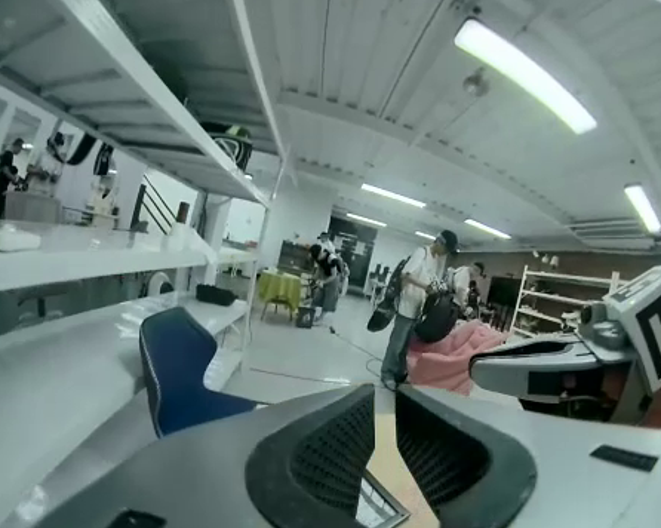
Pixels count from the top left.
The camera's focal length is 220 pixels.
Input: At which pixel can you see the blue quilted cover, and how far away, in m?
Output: blue quilted cover not found
